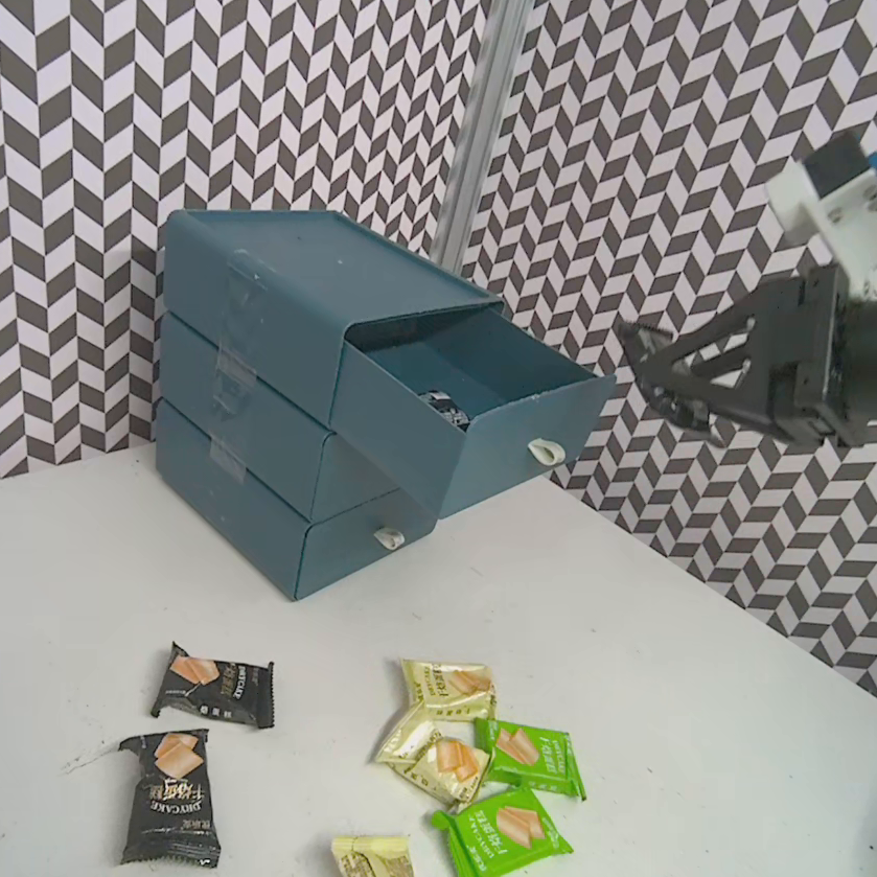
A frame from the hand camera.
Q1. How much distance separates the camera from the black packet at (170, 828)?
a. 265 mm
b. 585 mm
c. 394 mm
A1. c. 394 mm

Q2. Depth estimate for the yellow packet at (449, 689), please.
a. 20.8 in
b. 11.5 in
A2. a. 20.8 in

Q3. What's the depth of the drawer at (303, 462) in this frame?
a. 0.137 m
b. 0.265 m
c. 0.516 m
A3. c. 0.516 m

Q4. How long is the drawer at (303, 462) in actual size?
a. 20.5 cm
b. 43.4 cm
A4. a. 20.5 cm

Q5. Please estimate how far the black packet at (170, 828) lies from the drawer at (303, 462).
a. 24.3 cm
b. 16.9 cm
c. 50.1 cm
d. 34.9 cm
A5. a. 24.3 cm

